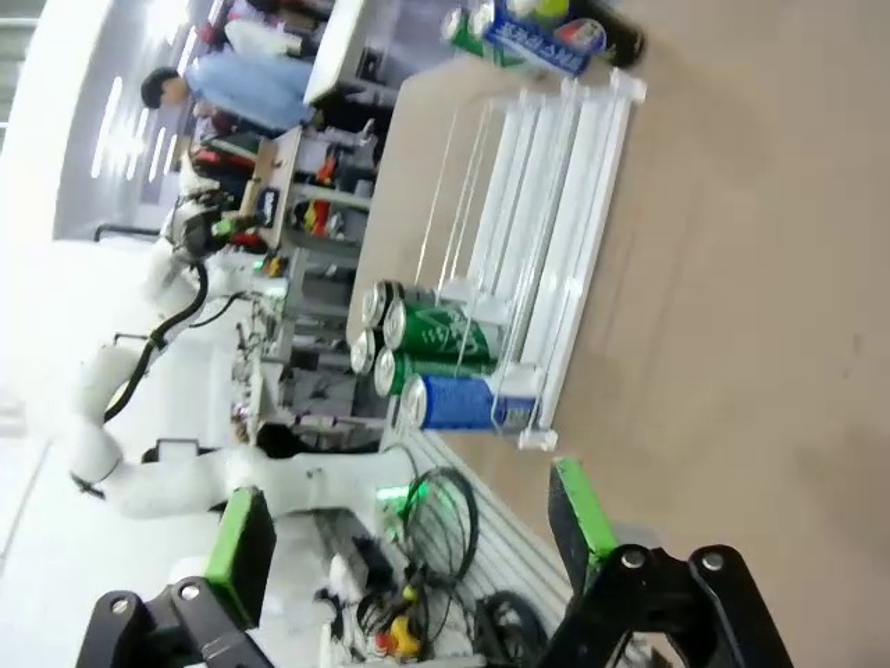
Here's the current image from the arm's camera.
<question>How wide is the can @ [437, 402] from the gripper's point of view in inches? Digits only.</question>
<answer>2.0</answer>
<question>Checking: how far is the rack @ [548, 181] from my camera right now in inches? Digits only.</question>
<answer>21.2</answer>
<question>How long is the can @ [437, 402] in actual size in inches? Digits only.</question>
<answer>5.2</answer>
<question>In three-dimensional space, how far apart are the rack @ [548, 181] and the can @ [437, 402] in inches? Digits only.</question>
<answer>11.0</answer>
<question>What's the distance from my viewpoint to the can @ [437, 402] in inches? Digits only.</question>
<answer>17.7</answer>
